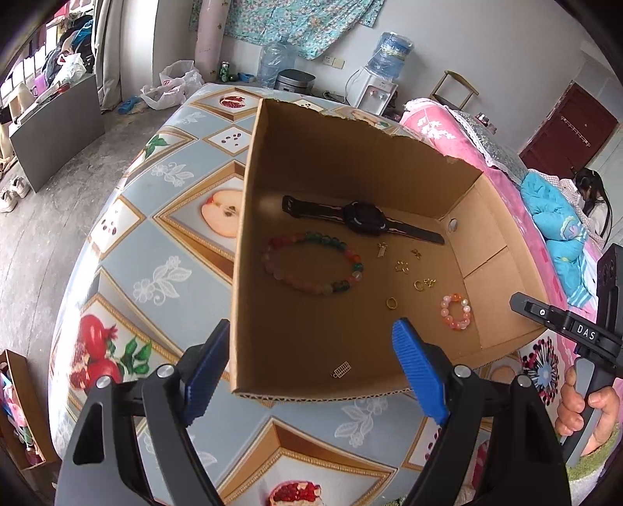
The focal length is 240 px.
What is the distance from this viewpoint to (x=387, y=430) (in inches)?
6.74

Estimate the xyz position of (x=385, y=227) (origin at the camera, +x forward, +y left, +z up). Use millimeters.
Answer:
(272, -87, 41)

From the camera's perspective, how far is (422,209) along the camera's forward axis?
0.313 metres

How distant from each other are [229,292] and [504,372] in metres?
0.365

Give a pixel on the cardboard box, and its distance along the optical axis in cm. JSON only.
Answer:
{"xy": [350, 163], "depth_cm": 24.8}

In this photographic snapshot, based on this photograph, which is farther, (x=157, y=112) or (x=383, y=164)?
(x=157, y=112)

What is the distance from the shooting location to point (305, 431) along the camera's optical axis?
6.21 inches

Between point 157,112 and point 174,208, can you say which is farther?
point 157,112

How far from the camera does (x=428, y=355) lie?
7.9cm

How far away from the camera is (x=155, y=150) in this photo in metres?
0.253

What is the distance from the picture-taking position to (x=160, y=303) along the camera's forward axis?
0.174 metres

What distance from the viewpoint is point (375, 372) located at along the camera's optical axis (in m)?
0.197

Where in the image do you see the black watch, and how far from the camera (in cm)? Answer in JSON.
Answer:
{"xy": [366, 217], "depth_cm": 26.6}

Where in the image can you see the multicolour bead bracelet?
(315,262)

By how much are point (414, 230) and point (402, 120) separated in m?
0.675

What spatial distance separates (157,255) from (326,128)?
20.5cm

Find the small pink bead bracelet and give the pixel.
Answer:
[455,311]

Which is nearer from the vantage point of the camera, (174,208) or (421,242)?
(174,208)

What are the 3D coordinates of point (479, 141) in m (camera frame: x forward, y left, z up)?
(0.575, -0.560, 0.405)

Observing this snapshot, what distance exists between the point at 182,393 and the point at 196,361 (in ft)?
0.047

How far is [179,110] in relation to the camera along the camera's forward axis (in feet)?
1.051
